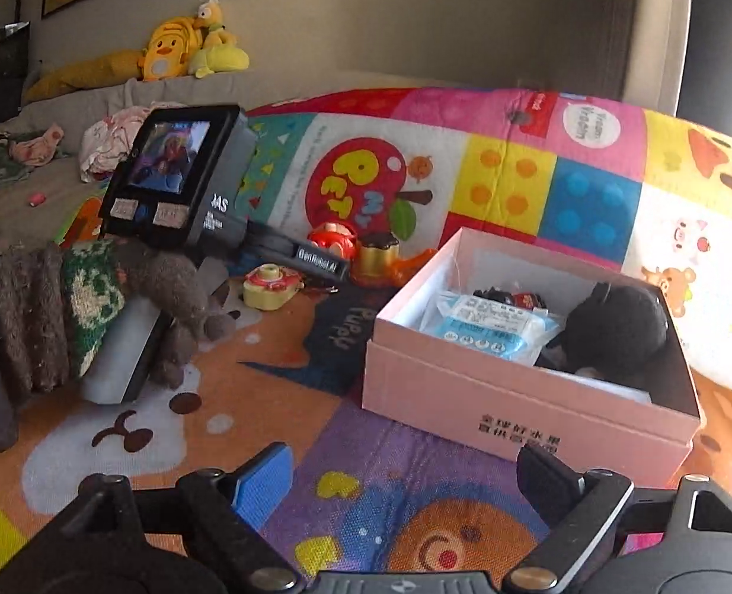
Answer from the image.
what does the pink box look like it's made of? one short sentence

It looks like it's made of cardboard.

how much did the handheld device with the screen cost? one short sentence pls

I can't tell its price from the photo.

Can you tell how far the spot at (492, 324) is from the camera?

0.29 metres

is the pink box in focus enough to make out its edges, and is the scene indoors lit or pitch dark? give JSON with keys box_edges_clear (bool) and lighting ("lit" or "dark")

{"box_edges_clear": true, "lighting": "lit"}

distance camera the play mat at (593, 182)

0.42 metres

